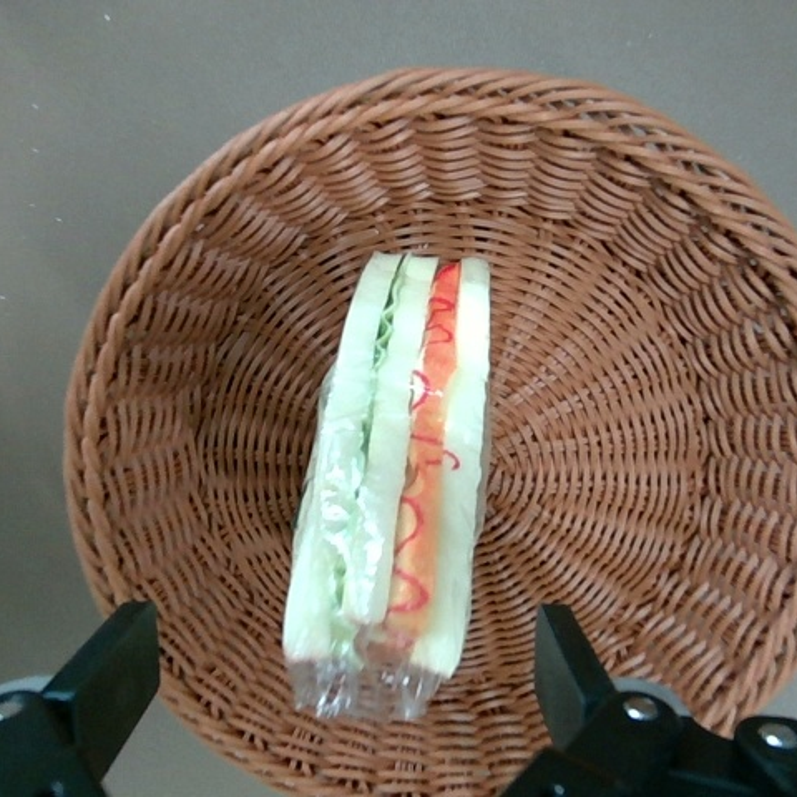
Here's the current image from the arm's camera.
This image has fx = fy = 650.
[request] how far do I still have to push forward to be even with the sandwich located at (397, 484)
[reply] 29 millimeters ahead.
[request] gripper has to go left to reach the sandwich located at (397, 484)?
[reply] No
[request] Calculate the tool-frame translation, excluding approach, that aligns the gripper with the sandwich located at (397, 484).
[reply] You'd move 12 millimeters right and 26 millimeters up.
